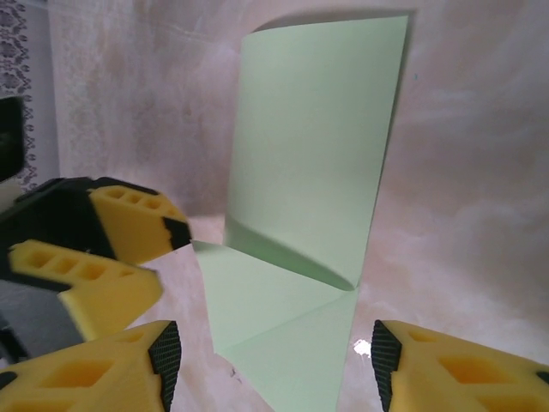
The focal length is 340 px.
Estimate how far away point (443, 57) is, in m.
0.110
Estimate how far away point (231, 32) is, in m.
0.199
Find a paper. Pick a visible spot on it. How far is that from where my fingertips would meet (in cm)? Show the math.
Where the fingertips would meet: pixel (276, 337), depth ≈ 9.3 cm
Paper: pixel (319, 81), depth ≈ 15.0 cm
Forward = object depth - fingertip depth = 15.0 - 9.3 = 5.7 cm
Right of the fingertips ≈ 1.9 cm
Down from the fingertips ≈ -9.2 cm
Distance = √(forward² + right² + down²) = √(5.7² + 1.9² + (-9.2)²) = 11.0 cm
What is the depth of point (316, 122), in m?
0.153
